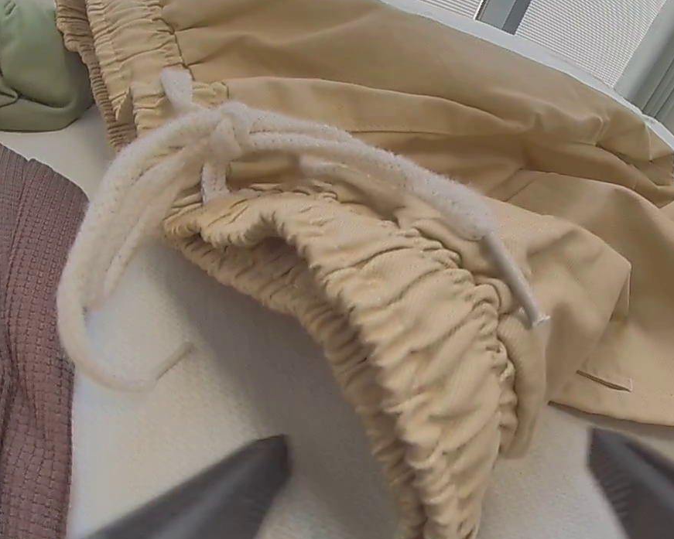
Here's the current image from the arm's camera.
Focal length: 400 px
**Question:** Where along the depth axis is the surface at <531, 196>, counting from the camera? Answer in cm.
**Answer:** About 18.6 cm

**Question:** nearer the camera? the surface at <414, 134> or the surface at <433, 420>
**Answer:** The surface at <433, 420>

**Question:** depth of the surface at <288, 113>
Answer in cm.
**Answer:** About 12.1 cm

